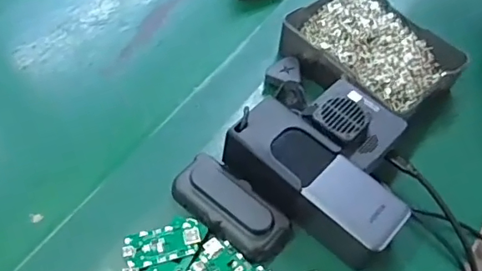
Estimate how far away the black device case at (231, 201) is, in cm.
43.9
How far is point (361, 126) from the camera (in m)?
0.441
